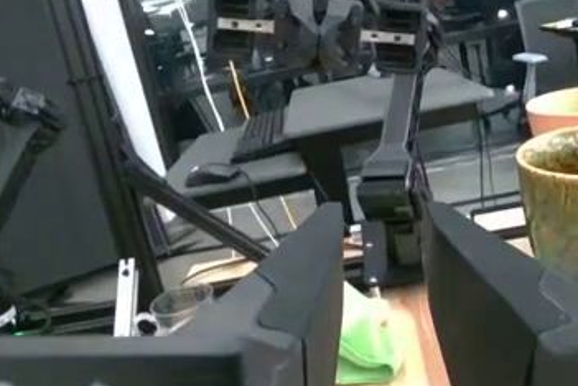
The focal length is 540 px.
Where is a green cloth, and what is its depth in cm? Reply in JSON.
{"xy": [369, 353], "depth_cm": 57.4}
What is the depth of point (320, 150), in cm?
126.4
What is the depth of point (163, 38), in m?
3.834
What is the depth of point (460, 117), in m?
1.254
